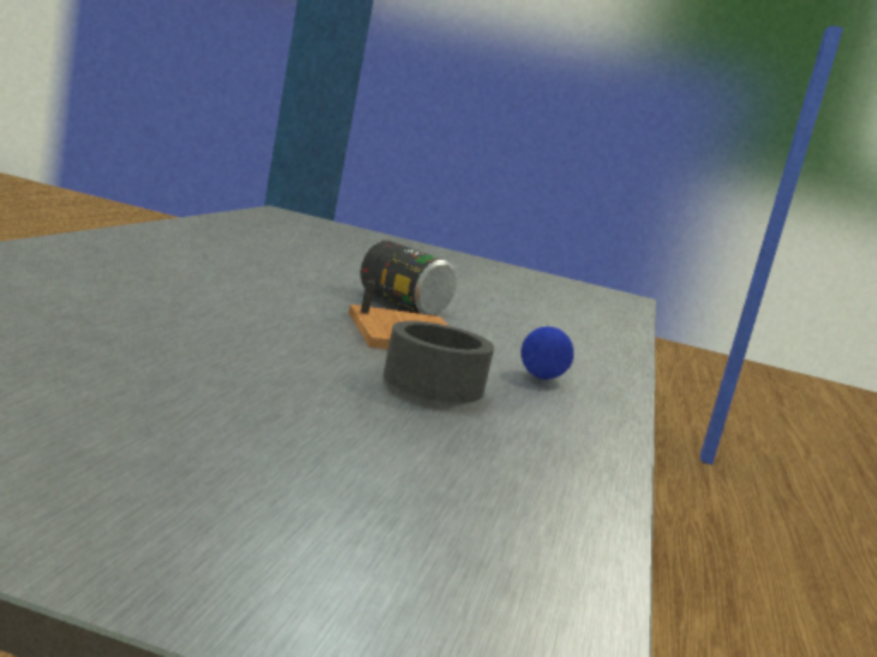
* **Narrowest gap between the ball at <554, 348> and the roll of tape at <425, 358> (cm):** 7.6
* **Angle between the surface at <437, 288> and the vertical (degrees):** 0
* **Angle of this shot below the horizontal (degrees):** 13
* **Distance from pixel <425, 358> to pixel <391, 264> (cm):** 34.7
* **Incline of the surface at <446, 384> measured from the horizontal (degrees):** 90
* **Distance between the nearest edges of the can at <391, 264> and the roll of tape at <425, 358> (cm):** 20.8
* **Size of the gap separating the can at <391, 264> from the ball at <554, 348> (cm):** 18.4
